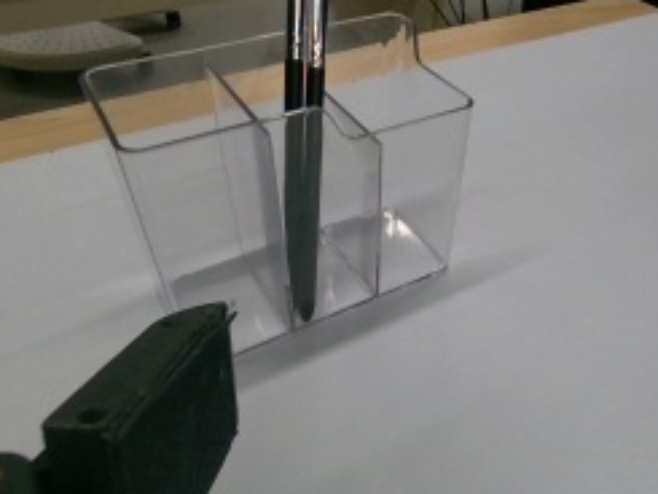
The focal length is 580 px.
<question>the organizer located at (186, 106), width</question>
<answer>About 12.8 cm across.</answer>
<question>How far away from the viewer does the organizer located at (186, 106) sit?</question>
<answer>It's about 21.6 cm away.</answer>
